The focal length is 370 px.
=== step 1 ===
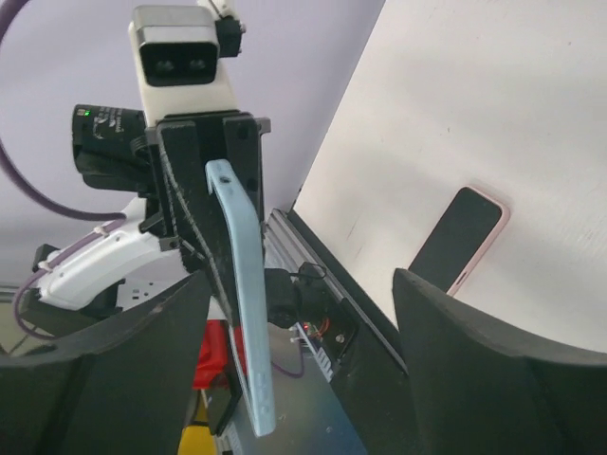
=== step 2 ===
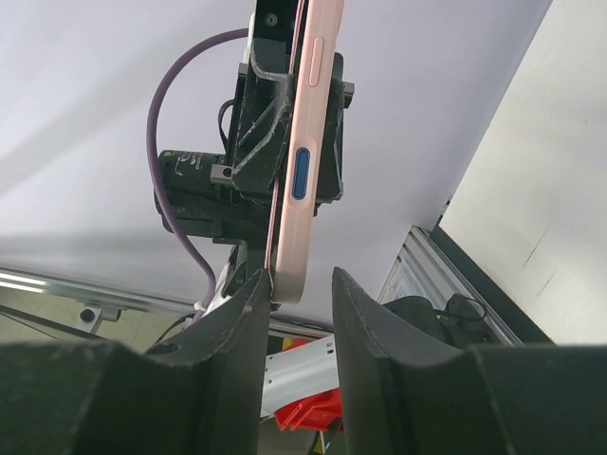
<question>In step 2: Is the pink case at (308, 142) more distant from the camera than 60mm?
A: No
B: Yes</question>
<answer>B</answer>
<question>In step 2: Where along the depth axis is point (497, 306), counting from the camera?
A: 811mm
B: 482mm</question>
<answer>B</answer>
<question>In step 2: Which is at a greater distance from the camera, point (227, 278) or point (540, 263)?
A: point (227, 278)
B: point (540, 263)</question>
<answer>B</answer>
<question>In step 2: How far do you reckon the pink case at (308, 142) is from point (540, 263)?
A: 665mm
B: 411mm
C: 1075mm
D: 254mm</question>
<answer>B</answer>
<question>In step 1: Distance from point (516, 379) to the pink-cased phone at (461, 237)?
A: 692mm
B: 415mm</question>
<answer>B</answer>
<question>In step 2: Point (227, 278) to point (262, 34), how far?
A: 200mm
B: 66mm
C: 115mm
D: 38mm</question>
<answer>A</answer>
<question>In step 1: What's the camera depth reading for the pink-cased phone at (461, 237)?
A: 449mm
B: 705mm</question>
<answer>A</answer>
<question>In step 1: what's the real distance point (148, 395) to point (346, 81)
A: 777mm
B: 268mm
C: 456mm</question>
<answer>A</answer>
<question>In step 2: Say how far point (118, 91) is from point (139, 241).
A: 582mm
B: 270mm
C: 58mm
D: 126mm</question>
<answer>B</answer>
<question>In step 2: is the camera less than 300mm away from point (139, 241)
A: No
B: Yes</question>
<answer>A</answer>
